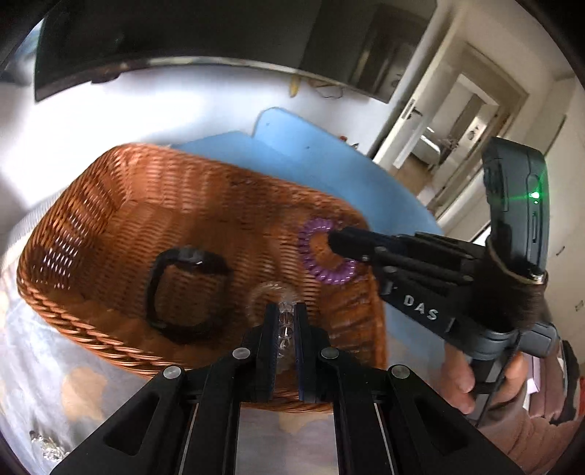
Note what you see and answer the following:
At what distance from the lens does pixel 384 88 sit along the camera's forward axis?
52.6 cm

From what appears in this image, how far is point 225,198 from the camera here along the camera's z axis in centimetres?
22.0

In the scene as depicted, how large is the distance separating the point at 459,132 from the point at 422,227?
484.5cm

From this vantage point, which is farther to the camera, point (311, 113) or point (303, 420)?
point (311, 113)

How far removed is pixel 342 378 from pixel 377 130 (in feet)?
5.276

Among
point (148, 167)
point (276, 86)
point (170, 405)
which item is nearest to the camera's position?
point (170, 405)

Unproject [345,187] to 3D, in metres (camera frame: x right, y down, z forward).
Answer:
(0.096, -0.103, 0.358)

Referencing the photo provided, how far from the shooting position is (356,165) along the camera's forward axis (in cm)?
33.0

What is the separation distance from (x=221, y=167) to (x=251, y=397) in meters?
0.200

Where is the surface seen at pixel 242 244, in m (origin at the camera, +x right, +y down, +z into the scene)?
(-0.044, -0.005, 0.218)

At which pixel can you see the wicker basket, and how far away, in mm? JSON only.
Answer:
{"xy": [110, 205], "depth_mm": 179}

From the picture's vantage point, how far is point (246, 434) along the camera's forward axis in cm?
12.8

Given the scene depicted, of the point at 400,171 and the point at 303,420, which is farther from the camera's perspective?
the point at 400,171

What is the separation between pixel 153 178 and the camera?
204 millimetres

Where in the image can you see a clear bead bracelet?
(272, 296)

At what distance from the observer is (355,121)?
86.3 cm

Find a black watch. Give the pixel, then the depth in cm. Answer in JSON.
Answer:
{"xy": [179, 292], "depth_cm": 16.1}

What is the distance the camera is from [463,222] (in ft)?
5.996

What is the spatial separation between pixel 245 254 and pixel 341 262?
0.091 metres

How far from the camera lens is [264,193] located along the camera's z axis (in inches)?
8.66
